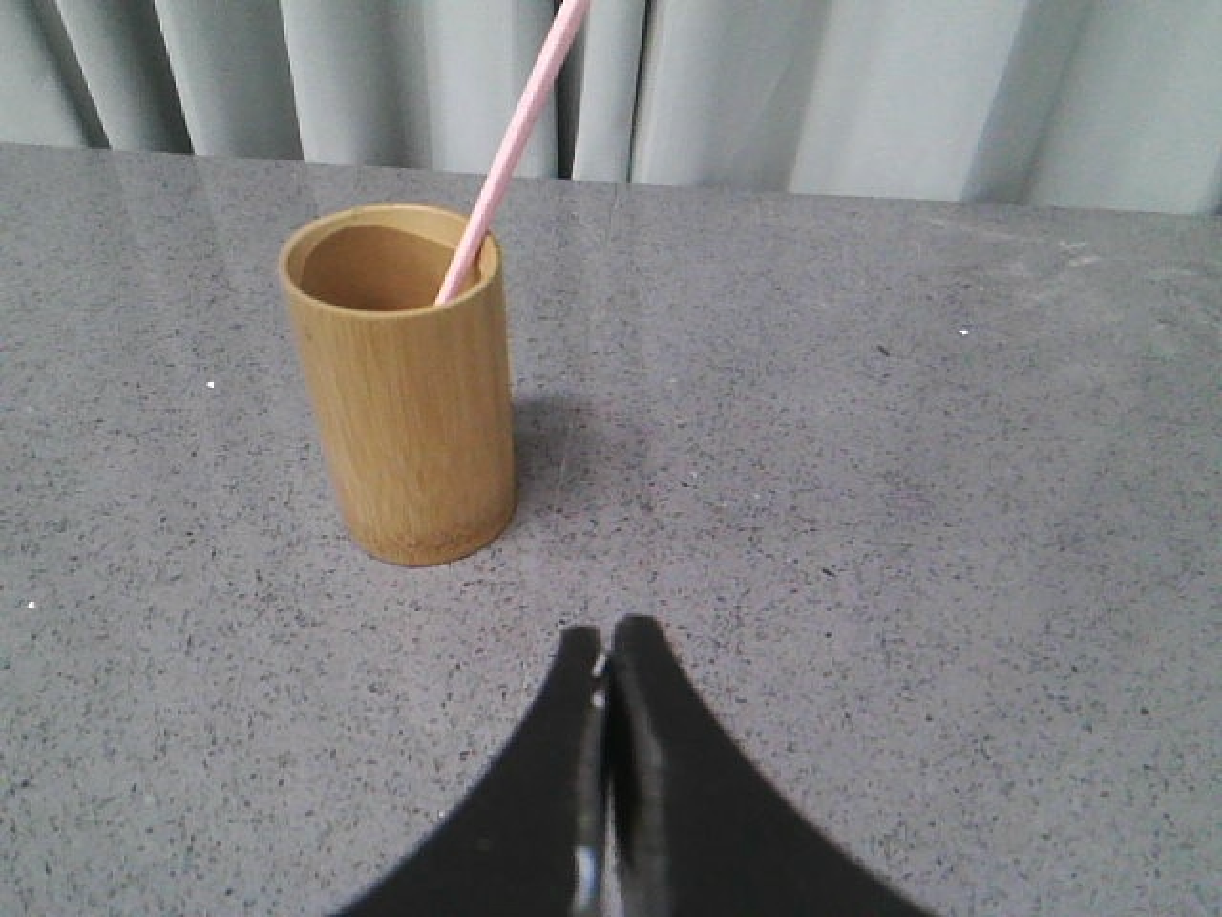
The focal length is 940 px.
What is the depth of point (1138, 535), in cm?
42.6
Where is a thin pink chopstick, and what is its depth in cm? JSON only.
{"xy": [514, 146], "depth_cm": 34.2}
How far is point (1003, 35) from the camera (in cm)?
59.2
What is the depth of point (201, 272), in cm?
57.4
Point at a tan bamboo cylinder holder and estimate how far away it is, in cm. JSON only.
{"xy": [400, 392], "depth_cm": 33.5}
